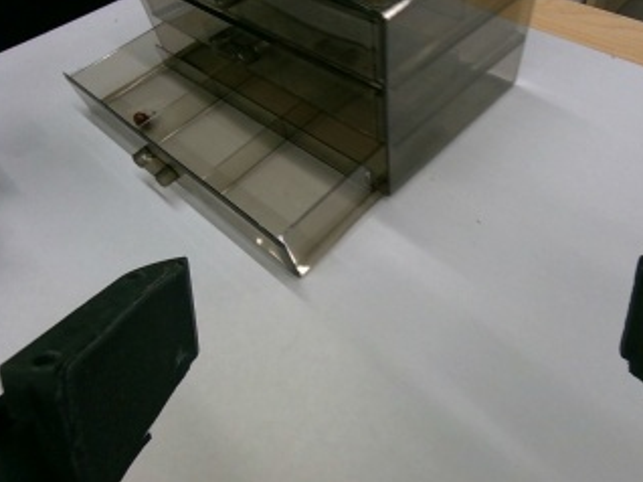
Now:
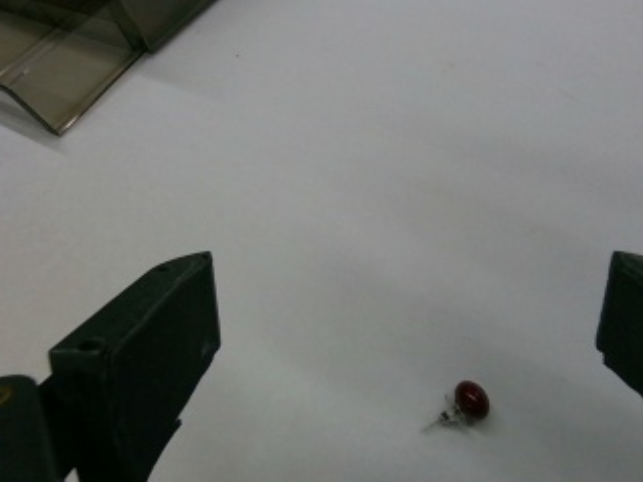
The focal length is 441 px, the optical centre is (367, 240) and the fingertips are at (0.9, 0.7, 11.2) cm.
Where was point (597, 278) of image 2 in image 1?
out of view
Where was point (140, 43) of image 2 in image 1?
[382, 184]
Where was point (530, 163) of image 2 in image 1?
out of view
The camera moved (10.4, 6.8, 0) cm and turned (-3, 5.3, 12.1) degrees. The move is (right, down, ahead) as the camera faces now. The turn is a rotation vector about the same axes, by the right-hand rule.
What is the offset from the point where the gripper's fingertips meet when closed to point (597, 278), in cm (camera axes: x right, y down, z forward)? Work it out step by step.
In image 1: out of view, so can't triangulate
Estimated depth: about 15.0 cm
Right of the camera = (x - centre x) * depth / focal length = (597 - 367) * 15.0 / 441 = 7.8 cm
Down from the camera = (y - centre y) * depth / focal length = (278 - 240) * 15.0 / 441 = 1.3 cm
From the fingertips = (right, down, depth) - fingertips = (7.8, 1.3, 15.0) - (0.9, 0.7, 11.2) = (6.9, 0.6, 3.8) cm
Between the fingers? no
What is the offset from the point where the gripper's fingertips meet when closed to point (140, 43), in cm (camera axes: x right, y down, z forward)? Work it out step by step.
In image 1: (382, 184)
Lens distortion: small
Without the rotation = (382, 184) rotated by (3, -5.3, -12.1) degrees = (327, 163)
Shift in x = 327 - 140 = 187 px
Pixels from centre = 327 - 367 = -40 px
Depth = (focal length * move right - pixels from centre * move ahead) / shift = (441 * 10.4 - (-40) * 0) / 187 = (4586.4 - 0) / 187 = 4586.4 / 187 = 24.5 cm
Right of the camera = (x - centre x) * depth / focal length = (140 - 367) * 24.5 / 441 = -12.6 cm
Down from the camera = (y - centre y) * depth / focal length = (43 - 240) * 24.5 / 441 = -10.9 cm
From the fingertips = (right, down, depth) - fingertips = (-12.6, -10.9, 24.5) - (0.9, 0.7, 11.2) = (-13.5, -11.6, 13.3) cm
Between the fingers? no
